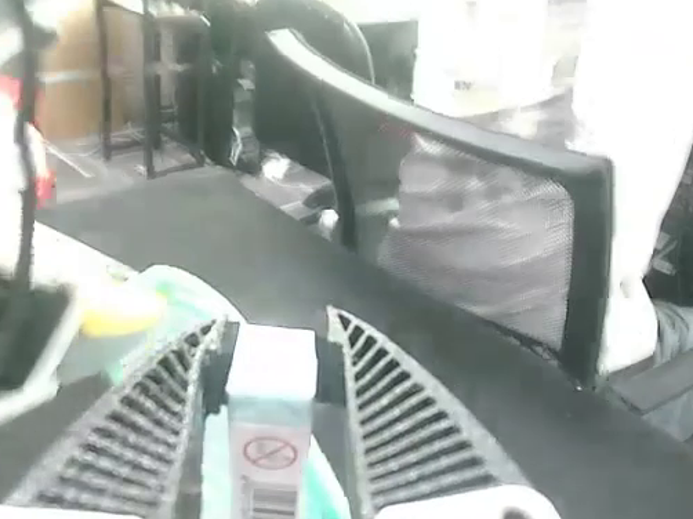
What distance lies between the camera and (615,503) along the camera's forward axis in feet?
1.414

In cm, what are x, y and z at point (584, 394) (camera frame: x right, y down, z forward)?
(18.8, 10.6, 51.7)

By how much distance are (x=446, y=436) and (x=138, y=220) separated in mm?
625

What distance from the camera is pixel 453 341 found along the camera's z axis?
1.820 ft

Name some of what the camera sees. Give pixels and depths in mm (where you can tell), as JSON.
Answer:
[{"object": "pouch", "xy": [177, 296]}, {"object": "mesh chair", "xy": [486, 218]}, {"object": "white box", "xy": [268, 431], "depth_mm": 127}]

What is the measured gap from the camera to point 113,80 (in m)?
2.447

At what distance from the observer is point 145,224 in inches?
26.05

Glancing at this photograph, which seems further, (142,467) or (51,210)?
(51,210)

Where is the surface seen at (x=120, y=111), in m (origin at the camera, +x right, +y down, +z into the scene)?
(-0.928, -0.610, 2.511)

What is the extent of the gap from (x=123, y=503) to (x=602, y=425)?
473 mm

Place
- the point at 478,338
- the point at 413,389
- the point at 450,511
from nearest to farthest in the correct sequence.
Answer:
1. the point at 450,511
2. the point at 413,389
3. the point at 478,338

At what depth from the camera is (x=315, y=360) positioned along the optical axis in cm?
12.6

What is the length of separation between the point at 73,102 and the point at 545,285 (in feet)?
7.508

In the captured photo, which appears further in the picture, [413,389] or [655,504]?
[655,504]

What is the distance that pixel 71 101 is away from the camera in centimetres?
241.7

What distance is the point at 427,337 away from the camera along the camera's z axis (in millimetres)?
554

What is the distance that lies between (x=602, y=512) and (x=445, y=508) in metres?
0.397

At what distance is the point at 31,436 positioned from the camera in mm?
412
